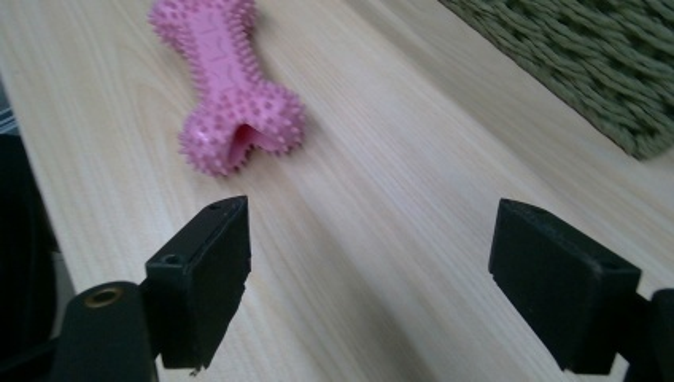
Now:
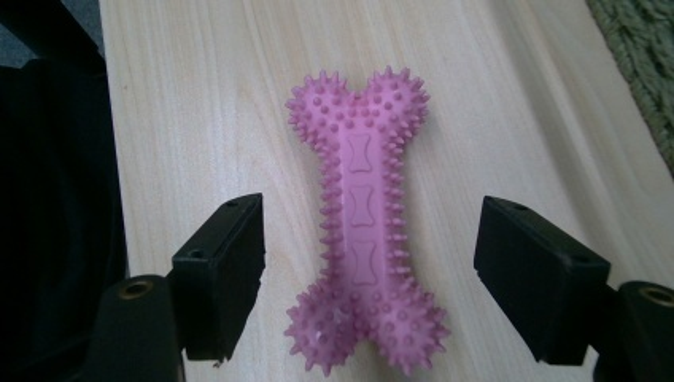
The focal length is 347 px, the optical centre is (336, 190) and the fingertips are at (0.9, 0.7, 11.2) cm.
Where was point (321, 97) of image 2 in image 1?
[170, 0]
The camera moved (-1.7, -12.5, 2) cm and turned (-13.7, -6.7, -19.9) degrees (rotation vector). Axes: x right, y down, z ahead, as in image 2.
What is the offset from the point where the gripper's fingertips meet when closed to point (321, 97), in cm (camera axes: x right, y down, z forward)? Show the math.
Same point in image 1: (170, 0)
Lens distortion: small
Corrected for the turn = (170, 0) rotated by (13.7, 6.7, 19.9) degrees = (289, -164)
Shift in y = -164 - 97 = -261 px
Pixels from centre = -164 - 190 = -354 px
Depth = (focal length * move down - pixels from centre * move ahead) / shift = (347 * (-12.5) - (-354) * 2) / (-261) = (-4337.5 - (-708)) / (-261) = -3629.5 / (-261) = 13.9 cm
Right of the camera = (x - centre x) * depth / focal length = (321 - 336) * 13.9 / 347 = -0.6 cm
Down from the camera = (y - centre y) * depth / focal length = (97 - 190) * 13.9 / 347 = -3.7 cm
Offset = (right, down, depth) - fingertips = (-0.6, -3.7, 13.9) - (0.9, 0.7, 11.2) = (-1.5, -4.4, 2.7) cm
Between the fingers? no
